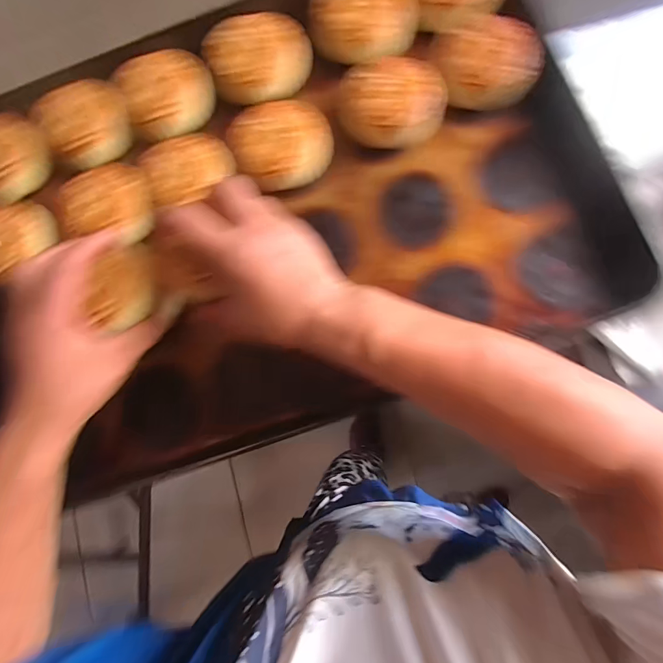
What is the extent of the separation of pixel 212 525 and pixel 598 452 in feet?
4.538

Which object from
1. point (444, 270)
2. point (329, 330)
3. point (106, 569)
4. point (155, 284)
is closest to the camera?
point (329, 330)

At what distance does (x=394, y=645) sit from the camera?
0.715ft

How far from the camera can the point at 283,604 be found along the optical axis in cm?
26.5

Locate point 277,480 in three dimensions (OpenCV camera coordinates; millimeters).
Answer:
(-193, 536, 1349)

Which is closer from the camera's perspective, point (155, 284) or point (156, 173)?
point (155, 284)

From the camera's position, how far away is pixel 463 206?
0.340 metres

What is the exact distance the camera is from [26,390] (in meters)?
0.256

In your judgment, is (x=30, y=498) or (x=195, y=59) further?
(x=195, y=59)

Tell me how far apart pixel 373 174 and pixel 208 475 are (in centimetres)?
125.4

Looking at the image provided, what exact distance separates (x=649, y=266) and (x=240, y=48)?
15.59 inches

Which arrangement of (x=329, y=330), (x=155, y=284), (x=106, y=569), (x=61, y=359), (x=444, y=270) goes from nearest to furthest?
(x=329, y=330) → (x=61, y=359) → (x=155, y=284) → (x=444, y=270) → (x=106, y=569)

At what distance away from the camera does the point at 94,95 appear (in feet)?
1.152

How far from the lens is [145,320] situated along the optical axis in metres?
0.300

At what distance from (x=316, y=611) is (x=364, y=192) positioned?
334mm

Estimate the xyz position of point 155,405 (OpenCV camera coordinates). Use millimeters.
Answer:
(-172, 73, 366)

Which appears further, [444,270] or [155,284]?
[444,270]

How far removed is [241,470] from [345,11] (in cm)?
131.6

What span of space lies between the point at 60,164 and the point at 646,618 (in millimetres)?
536

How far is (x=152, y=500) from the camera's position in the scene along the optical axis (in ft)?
4.069

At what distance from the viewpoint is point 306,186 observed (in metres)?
0.349

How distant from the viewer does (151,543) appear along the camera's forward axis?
4.045 feet

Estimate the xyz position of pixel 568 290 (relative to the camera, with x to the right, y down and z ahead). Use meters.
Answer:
(0.196, -0.034, 0.309)
